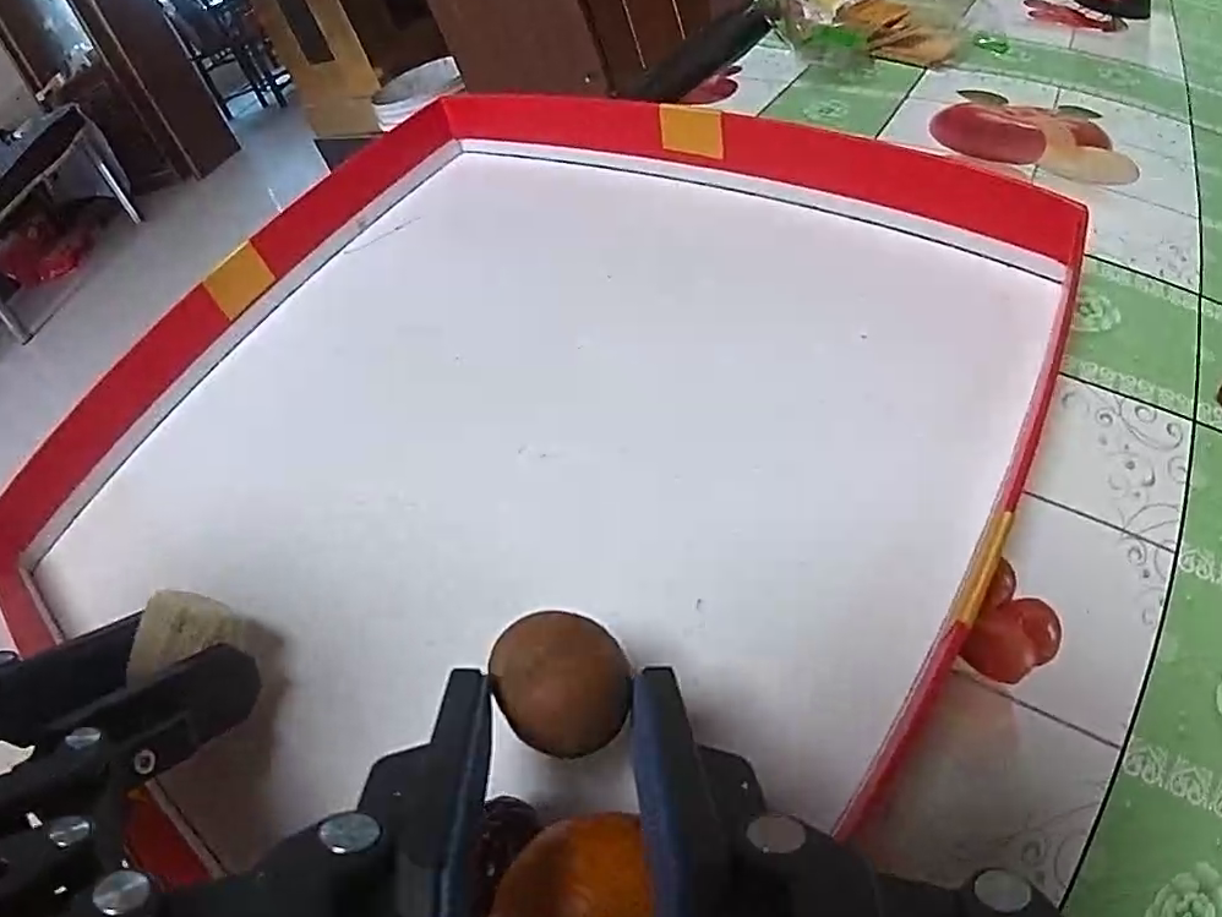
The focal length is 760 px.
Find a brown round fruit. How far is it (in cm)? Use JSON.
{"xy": [560, 672], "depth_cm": 12.1}
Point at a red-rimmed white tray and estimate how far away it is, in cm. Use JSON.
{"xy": [716, 385], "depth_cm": 18.9}
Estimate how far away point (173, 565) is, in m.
0.206
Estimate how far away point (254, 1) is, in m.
1.764
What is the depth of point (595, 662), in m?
0.122
